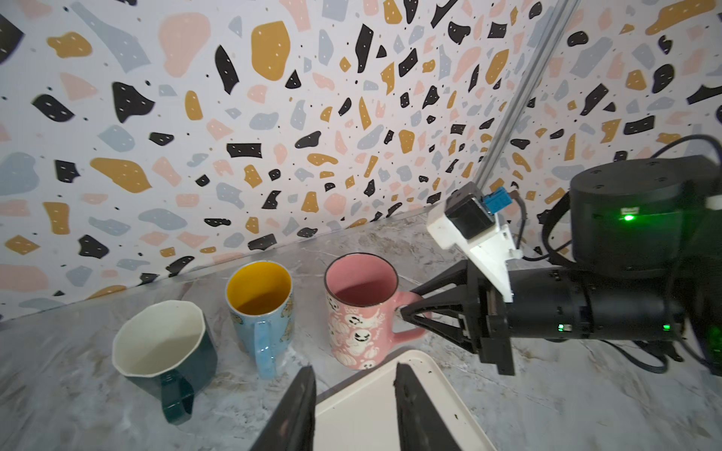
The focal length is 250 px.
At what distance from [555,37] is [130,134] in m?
0.840

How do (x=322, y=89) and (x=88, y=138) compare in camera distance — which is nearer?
(x=88, y=138)

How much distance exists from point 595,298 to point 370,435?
0.293m

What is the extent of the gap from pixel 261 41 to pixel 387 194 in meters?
0.400

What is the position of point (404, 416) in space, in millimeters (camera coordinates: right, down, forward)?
(14, 49, 74)

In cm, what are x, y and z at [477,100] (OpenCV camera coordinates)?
(29.0, -30.6, 60.4)

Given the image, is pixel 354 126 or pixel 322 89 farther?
pixel 354 126

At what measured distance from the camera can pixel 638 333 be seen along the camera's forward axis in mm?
185

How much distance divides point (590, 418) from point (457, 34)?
2.123ft

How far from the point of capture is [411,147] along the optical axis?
1.943 feet

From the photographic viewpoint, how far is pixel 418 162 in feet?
2.081

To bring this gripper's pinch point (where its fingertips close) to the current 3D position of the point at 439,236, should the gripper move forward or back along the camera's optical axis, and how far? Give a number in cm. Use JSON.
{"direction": "forward", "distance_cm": 11.9}

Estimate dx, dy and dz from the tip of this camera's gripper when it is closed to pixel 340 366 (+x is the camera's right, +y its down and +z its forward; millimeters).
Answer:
(-23, 134, 295)

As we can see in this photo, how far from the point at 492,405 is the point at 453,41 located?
23.34 inches

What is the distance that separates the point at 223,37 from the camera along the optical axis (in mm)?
313

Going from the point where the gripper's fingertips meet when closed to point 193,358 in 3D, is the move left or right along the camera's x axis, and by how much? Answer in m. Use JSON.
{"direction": "left", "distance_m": 0.175}

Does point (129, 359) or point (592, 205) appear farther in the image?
point (129, 359)

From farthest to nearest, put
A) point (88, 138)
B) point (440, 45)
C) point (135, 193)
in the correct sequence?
point (440, 45), point (135, 193), point (88, 138)

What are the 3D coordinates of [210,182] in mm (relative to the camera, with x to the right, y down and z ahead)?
(-237, -83, 410)

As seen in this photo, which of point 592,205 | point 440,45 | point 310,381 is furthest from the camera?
point 440,45

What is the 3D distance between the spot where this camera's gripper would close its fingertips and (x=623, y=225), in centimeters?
18.9

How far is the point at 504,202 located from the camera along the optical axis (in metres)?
0.193

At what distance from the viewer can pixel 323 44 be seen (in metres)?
0.374

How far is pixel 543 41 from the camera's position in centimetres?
58.7

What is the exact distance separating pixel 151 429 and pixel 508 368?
404 mm

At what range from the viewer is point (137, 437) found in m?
0.298

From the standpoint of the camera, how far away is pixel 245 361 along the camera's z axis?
1.226 feet
